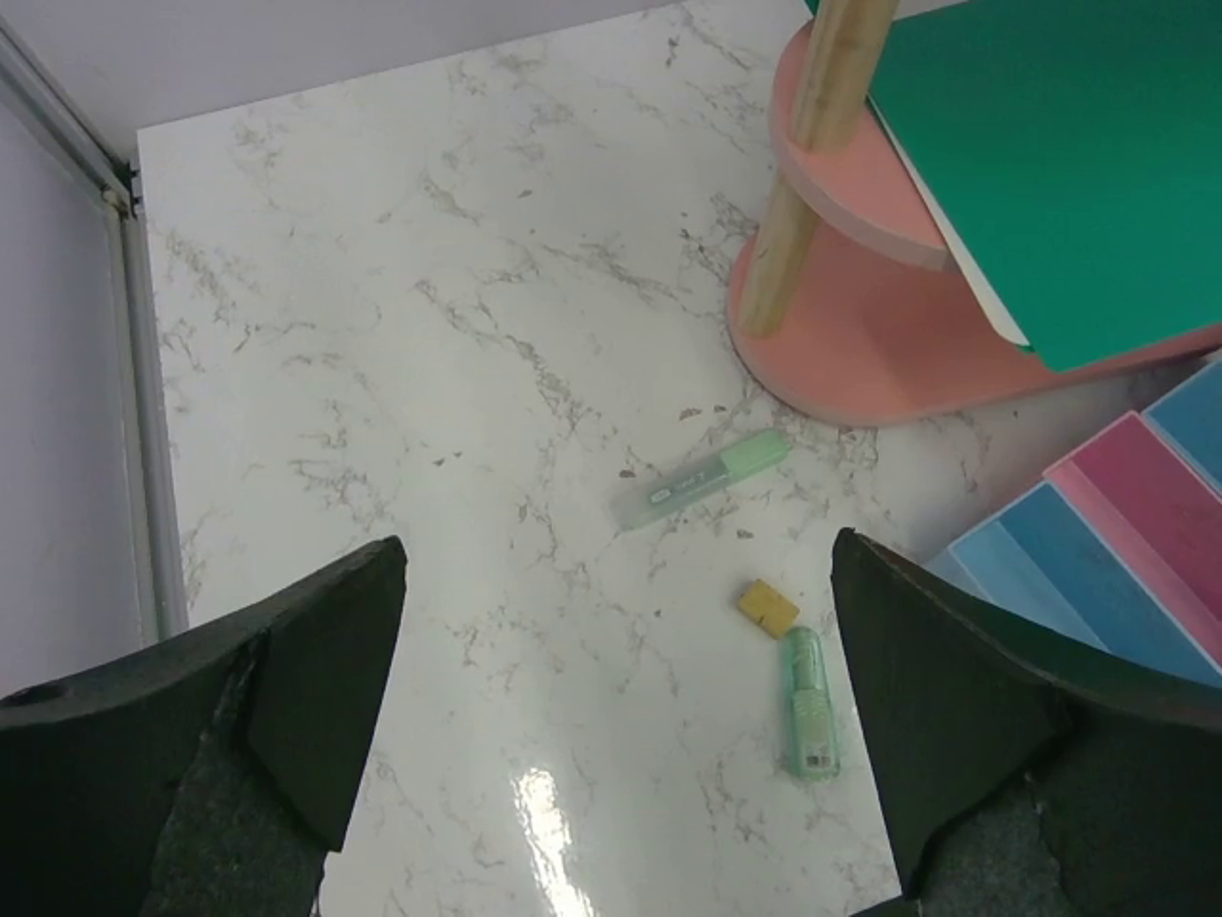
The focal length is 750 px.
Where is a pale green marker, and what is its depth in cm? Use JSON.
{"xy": [638, 507], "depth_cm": 48.4}
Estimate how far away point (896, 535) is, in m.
0.480
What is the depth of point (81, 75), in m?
0.564
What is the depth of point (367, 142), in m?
0.611
